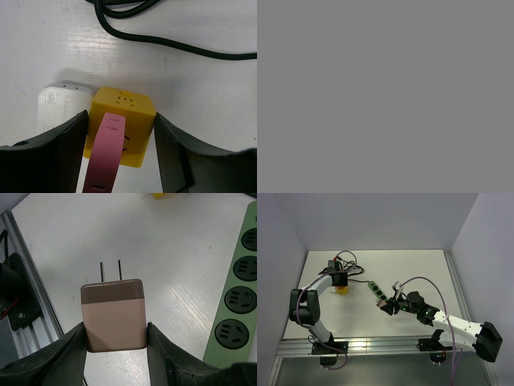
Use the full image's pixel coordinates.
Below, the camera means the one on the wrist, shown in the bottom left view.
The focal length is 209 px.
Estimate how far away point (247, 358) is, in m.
0.232
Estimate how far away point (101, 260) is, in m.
0.401
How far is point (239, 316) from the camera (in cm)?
24.9
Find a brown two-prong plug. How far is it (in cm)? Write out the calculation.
Pixel: (113, 315)
Edge pixels: (82, 309), (144, 303)
Size in pixels = √((144 - 82)² + (309 - 303)²) = 62 px
Real size ≈ 4.0 cm
Distance = focal length · real size / size in pixels = 209 · 4.0 / 62 = 13.5 cm
